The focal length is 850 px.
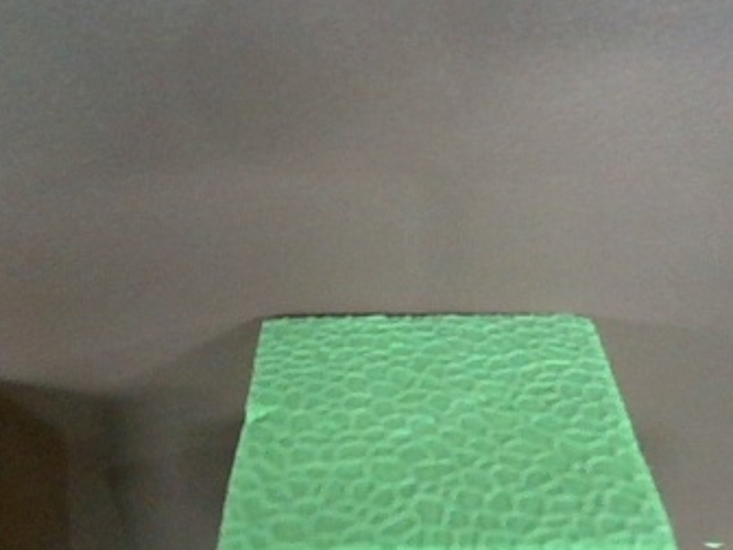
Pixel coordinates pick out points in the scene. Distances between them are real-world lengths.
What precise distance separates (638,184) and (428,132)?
0.037 meters

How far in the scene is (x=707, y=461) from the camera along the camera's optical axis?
0.571 ft

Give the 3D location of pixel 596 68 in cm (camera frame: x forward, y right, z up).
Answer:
(13.2, 3.6, 3.3)

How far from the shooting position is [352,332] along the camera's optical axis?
153mm

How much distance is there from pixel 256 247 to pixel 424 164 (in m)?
0.033

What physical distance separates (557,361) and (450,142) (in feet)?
0.137

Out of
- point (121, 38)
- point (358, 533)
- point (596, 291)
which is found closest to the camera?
point (358, 533)

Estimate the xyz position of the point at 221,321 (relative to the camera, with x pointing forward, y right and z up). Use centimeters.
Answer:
(15.9, -2.7, -0.9)

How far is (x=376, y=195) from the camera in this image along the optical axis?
14.4 centimetres

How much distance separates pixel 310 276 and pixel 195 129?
3.3 cm

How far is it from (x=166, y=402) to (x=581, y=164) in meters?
0.092

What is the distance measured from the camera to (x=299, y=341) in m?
0.150

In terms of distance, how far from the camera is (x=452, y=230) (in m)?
0.147

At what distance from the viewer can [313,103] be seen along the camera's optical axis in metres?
0.137

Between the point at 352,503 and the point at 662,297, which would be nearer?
the point at 352,503

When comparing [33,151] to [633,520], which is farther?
[33,151]

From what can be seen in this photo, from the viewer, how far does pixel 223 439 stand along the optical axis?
17.4cm

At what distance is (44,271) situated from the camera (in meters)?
0.155

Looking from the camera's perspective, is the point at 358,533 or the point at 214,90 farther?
the point at 214,90

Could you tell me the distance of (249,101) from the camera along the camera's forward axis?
0.137m

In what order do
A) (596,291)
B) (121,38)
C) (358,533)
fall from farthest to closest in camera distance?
(596,291) > (121,38) > (358,533)

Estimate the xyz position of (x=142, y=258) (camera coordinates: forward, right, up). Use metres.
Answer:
(0.153, -0.039, 0.003)

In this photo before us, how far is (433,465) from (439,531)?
0.012m
